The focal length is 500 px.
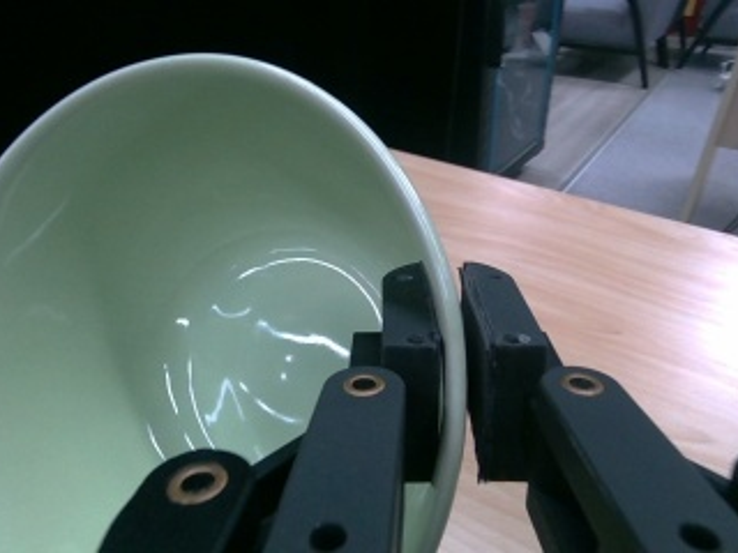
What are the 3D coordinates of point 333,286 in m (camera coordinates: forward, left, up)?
(0.145, 0.010, -0.003)

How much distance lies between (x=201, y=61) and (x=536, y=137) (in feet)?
6.475

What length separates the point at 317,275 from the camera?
145 millimetres

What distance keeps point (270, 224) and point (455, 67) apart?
4.355 ft

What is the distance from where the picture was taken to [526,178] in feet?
6.301

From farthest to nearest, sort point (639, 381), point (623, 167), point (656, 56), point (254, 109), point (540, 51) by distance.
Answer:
point (656, 56) → point (623, 167) → point (540, 51) → point (639, 381) → point (254, 109)

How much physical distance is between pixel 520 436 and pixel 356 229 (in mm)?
68

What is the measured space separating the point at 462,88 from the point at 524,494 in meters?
1.294

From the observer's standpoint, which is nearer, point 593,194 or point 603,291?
point 603,291

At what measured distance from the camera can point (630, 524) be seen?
4.6 cm

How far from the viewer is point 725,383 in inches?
11.81

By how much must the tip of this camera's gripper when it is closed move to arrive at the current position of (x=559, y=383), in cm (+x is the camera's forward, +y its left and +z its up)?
(-4.5, -1.0, -0.8)

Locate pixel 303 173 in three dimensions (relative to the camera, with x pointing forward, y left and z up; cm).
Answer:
(11.9, 1.5, 2.4)

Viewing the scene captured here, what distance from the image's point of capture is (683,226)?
446 mm

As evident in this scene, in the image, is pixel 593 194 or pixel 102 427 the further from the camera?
pixel 593 194

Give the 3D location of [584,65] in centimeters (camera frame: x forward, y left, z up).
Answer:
(312.1, -138.8, 135.8)

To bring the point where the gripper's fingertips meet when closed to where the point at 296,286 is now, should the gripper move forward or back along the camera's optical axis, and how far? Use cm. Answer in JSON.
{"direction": "forward", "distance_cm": 3.7}

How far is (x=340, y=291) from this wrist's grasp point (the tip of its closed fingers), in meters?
0.041

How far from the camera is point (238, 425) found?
0.156 metres

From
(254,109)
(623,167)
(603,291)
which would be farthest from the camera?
(623,167)

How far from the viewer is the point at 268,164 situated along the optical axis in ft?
0.404

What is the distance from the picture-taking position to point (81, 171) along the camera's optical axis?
0.121 meters

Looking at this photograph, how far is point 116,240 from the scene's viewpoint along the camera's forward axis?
13.3cm

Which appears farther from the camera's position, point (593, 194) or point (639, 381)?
point (593, 194)

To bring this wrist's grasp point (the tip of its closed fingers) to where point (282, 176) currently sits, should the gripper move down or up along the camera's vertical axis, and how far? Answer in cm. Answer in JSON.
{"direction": "up", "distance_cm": 3.1}

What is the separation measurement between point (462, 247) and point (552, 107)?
7.968 feet
